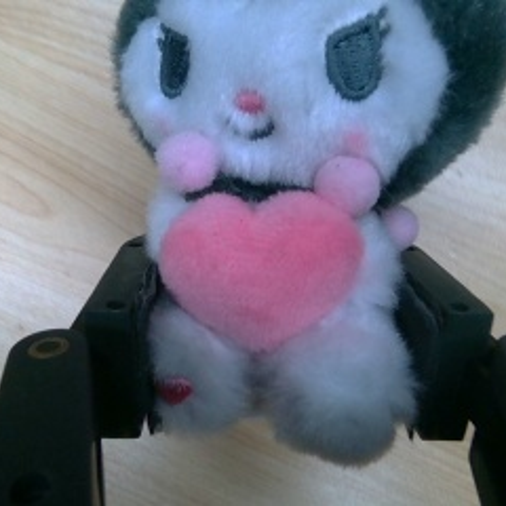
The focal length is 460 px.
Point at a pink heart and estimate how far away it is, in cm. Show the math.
Location: (258, 266)
Edge pixels: (200, 320), (321, 199)
Apparent size = sqrt((321 - 200)^2 + (320 - 199)^2) = 171 px
Real size ≈ 2.4 cm
Depth = focal length * real size / apparent size = 460 * 2.4 / 171 = 6.5 cm
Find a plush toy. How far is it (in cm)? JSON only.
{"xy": [306, 104], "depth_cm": 6.1}
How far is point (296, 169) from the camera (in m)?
0.065
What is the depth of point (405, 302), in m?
0.080
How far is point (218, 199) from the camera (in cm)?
6.5
